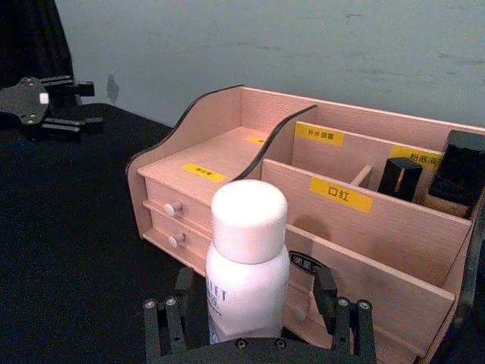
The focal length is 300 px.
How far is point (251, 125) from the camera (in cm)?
40.3
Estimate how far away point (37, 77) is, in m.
0.828
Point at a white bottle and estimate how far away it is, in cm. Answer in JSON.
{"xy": [248, 261], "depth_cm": 13.5}
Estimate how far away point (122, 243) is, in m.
0.326
